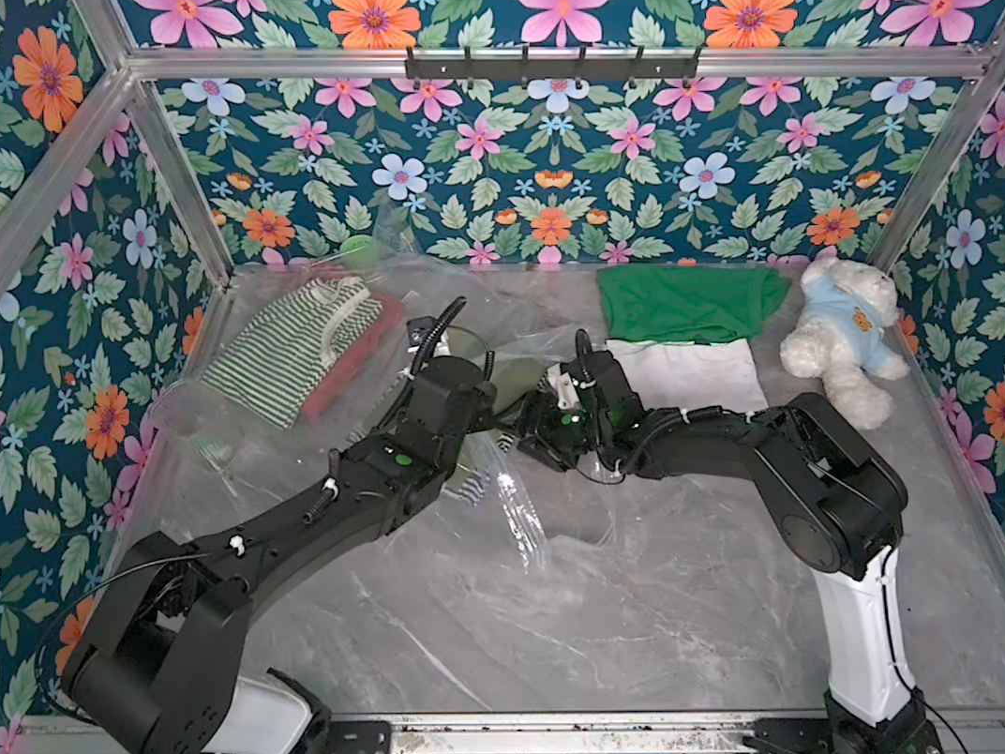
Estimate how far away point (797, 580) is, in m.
0.878
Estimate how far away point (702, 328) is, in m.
1.121
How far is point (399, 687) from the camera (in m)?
0.802
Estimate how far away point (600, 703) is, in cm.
78.9
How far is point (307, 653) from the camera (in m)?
0.829
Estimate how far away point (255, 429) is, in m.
1.005
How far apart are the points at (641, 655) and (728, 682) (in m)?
0.103
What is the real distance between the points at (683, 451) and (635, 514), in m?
0.280
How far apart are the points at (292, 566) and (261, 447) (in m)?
0.536
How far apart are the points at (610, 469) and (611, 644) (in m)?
0.223
